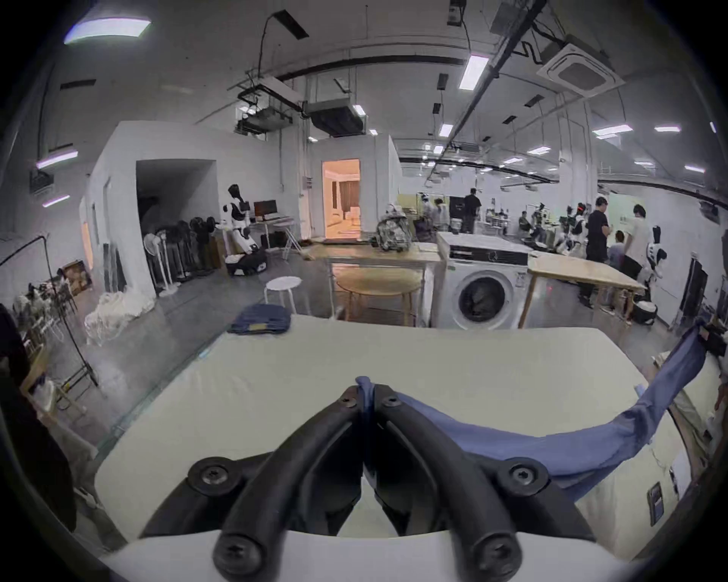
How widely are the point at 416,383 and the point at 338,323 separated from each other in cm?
46.5

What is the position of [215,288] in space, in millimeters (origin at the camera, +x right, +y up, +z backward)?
(-2395, 49, -2955)

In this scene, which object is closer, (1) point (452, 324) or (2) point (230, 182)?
(1) point (452, 324)

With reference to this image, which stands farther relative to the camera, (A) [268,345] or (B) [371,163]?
(B) [371,163]

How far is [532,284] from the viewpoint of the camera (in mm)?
1281

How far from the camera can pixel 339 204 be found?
6615 mm

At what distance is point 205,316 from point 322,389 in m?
2.386

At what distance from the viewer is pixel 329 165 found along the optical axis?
6.073m

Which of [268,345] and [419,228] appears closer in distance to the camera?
[268,345]

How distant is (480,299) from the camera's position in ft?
4.566

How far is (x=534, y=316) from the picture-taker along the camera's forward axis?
7.014 ft

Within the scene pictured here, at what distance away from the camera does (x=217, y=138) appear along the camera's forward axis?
3.189m

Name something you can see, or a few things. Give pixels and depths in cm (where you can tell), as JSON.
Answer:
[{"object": "folded dark blue garment", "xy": [259, 319], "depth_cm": 89.6}, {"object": "shirt", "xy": [512, 445]}]

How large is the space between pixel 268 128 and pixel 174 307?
5.055m

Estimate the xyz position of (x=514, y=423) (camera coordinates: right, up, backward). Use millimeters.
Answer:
(426, -374, -440)

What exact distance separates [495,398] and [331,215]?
22.927 feet

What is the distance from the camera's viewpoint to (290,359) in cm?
72.3

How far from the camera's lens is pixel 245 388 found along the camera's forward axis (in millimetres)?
574
